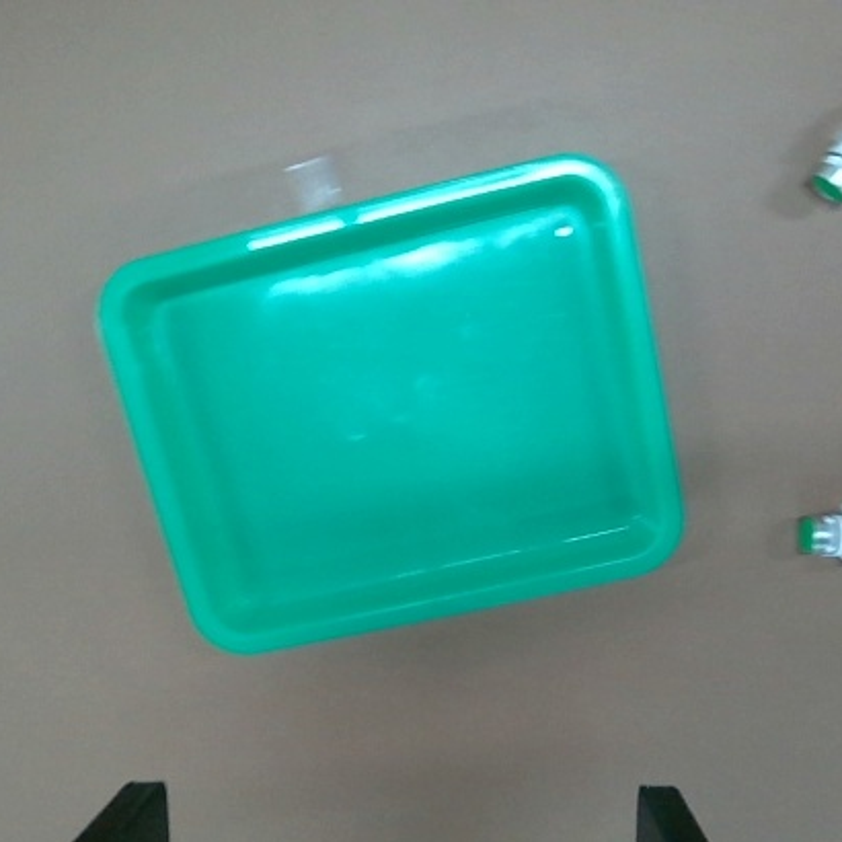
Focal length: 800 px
Question: After going 20 centimeters forward, am I still short of the green tray near 389,617? Write "unknown" for anything that's not in the picture.
Answer: yes

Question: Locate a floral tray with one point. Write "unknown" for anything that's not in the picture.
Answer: unknown

